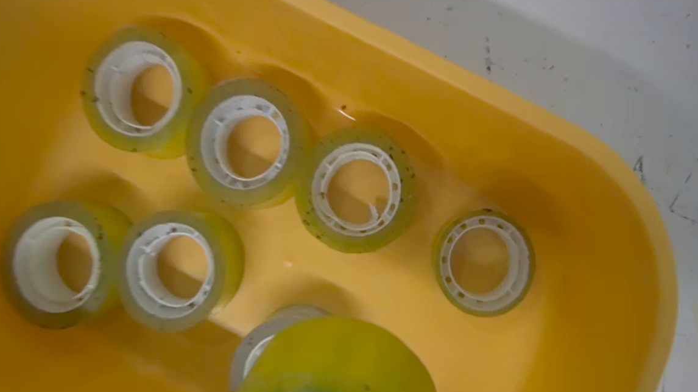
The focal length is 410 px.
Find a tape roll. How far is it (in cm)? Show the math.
Pixel: (54, 306)
Endpoints: (2, 254), (119, 274)
Size in pixels = √((119 − 2)² + (274 − 254)²) = 119 px
True size ≈ 4.8 cm
Distance = focal length × true size ÷ size in pixels = 410 × 4.8 ÷ 119 = 16.5 cm
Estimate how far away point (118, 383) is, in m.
0.173
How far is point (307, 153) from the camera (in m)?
0.171
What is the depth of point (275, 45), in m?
0.164
